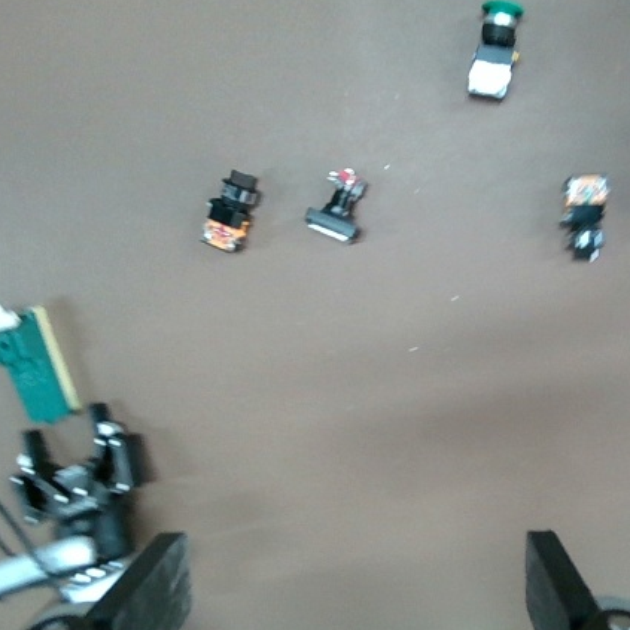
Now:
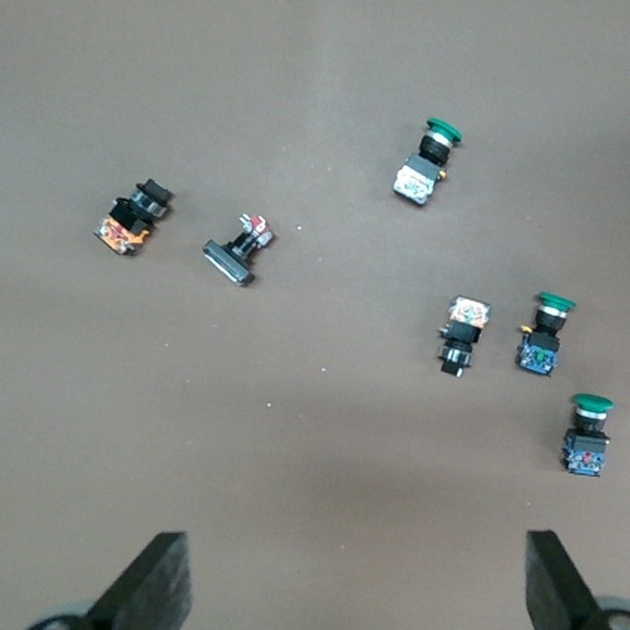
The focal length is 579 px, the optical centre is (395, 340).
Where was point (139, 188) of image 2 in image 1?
[226, 182]
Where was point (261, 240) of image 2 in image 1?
[355, 192]
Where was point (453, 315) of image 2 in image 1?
[570, 199]
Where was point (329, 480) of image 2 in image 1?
[494, 402]
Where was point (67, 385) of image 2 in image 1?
[224, 389]
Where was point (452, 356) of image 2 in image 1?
[580, 242]
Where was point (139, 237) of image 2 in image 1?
[241, 230]
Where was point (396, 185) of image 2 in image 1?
[471, 87]
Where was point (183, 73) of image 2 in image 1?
[226, 55]
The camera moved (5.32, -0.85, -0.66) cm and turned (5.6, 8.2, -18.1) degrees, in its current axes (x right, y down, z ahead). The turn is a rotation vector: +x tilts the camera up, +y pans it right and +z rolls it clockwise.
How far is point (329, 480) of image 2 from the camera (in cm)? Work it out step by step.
Same point in image 1: (494, 402)
Lens distortion: small
Corrected for the turn = (494, 402) rotated by (-5.6, -8.2, 18.1) degrees = (379, 473)
Parallax in x = 379 - 329 = 50 px
Pixels from centre = 379 - 395 = -16 px
Depth = (focal length * move right - pixels from centre * move ahead) / parallax = (579 * 5.32 - (-16) * (-0.66)) / 50 = (3080.28 - 10.56) / 50 = 3069.72 / 50 = 61.4 cm
